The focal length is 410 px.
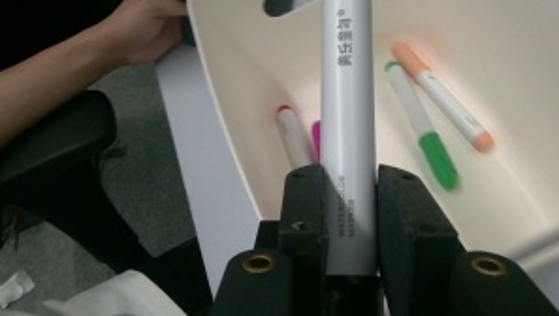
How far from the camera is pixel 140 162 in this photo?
54.61 inches

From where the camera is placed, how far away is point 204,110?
43.5cm

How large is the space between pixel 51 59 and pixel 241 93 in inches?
9.42

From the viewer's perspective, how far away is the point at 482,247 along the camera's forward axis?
27.4 centimetres

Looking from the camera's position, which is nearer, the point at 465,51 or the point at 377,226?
the point at 377,226

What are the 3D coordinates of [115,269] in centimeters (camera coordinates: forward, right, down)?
(63.2, -24.6, 17.0)

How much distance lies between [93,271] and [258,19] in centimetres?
112.7

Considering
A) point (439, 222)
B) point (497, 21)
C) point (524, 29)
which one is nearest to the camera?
point (439, 222)

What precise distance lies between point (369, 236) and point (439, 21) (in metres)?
0.29

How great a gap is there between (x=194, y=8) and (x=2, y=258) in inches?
55.62

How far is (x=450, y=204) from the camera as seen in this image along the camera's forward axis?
296mm

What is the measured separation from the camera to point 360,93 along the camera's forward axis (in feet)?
0.35

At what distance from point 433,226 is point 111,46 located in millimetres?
436

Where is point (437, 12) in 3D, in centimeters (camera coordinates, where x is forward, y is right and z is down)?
(32.5, 12.9, -11.8)

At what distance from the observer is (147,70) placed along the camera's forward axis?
1643 mm

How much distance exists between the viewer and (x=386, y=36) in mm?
375

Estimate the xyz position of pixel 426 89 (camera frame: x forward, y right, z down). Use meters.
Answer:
(0.344, 0.126, -0.059)

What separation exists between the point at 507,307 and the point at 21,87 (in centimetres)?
47.4

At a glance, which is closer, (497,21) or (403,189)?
(403,189)

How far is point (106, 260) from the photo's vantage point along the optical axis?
0.61m

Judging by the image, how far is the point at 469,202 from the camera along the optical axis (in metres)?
0.29

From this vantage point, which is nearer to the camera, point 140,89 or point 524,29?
point 524,29

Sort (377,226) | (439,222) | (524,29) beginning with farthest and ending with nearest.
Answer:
1. (524,29)
2. (377,226)
3. (439,222)
